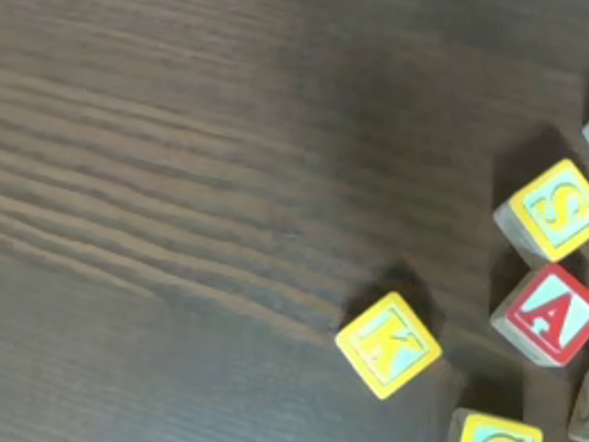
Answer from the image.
(1) Looking at this photo, what's the depth of pixel (387, 254) in centimetres?
Solution: 31.2 centimetres
(2) Less than 55 centimetres from the camera: is that where pixel (462, 33) is? Answer yes or no.
Solution: yes
(3) How far from the camera would you say pixel (71, 434) is in centimetres?
Solution: 30.5 centimetres
